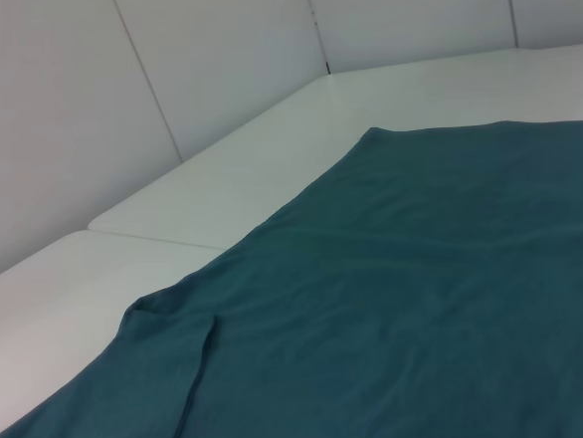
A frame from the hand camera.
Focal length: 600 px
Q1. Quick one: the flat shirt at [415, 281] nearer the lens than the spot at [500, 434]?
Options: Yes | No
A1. No

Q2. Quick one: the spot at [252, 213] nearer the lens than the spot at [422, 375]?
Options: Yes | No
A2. No

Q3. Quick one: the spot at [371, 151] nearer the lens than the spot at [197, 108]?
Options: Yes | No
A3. Yes

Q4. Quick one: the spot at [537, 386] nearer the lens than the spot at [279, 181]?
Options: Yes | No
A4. Yes

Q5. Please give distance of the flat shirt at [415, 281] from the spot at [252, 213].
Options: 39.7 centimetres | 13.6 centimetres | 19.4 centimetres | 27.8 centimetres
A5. 27.8 centimetres

